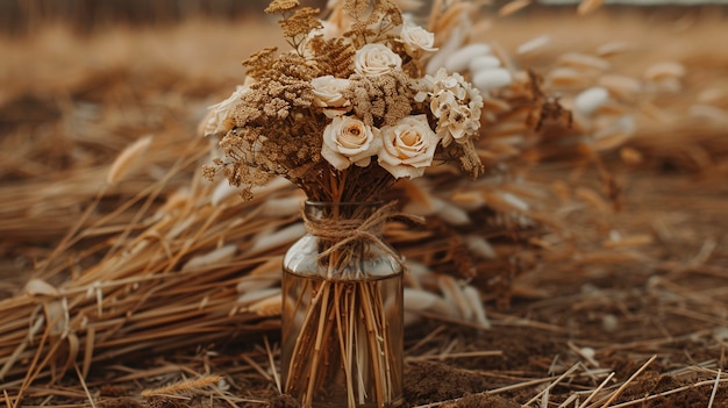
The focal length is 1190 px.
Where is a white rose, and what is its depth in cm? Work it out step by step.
Pixel: (407, 147)
Edges: (391, 173), (426, 116)
Size in the image = sqrt((426 - 391)^2 + (173 - 116)^2) = 67 px
Real size: about 4.3 cm
Depth = focal length * real size / size in the image = 1190 * 4.3 / 67 = 76.4 cm
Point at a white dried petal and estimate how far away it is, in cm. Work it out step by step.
Pixel: (465, 56)
Edges: (445, 68), (487, 44)
Size in the image = sqrt((487 - 445)^2 + (68 - 44)^2) = 48 px
Real size: about 4.1 cm
Depth = focal length * real size / size in the image = 1190 * 4.1 / 48 = 101.6 cm
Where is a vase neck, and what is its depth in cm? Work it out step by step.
Pixel: (344, 217)
Edges: (304, 219), (390, 215)
Size in the image = sqrt((390 - 304)^2 + (219 - 215)^2) = 86 px
Real size: about 5.9 cm
Depth = focal length * real size / size in the image = 1190 * 5.9 / 86 = 81.6 cm
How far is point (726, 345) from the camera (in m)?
0.970
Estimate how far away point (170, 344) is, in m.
0.972
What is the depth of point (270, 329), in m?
0.989
